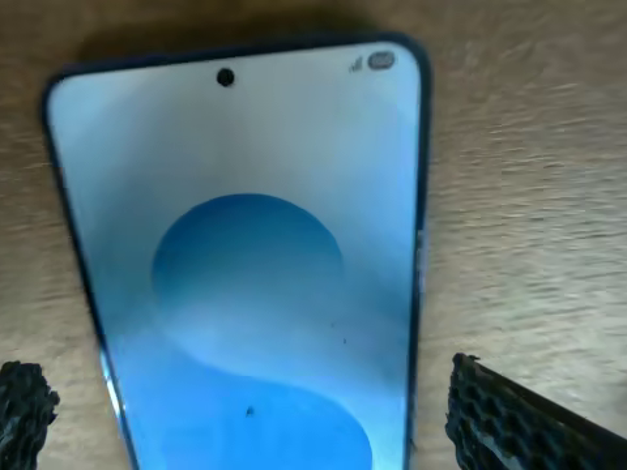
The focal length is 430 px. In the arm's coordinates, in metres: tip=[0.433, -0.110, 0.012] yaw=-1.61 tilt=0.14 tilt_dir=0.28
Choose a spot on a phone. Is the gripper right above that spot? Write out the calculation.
Phone: at (243, 261)
Where the gripper would land: (249, 364)
Error right in the picture ≈ -0.002 m
Error up in the picture ≈ 0.027 m
Picture right, in the arm's axes = (cos(yaw), sin(yaw)) = (cos(-1.61), sin(-1.61)) = (-0.039, -0.999)
Picture up, in the arm's axes = (-sin(yaw), cos(yaw)) = (0.999, -0.039)
Move = error right * picture right + error up * picture up = -0.002 * (-0.039, -0.999) + 0.027 * (0.999, -0.039) = (0.027, 0.001) m
Goal = tip + move = (0.433, -0.110) + (0.027, 0.001) = (0.460, -0.109) m
Length of the move = sqrt(0.027^2 + 0.001^2) = 0.027 m
Lined up (within 0.02 m)? 0.027 >= 0.02, so no
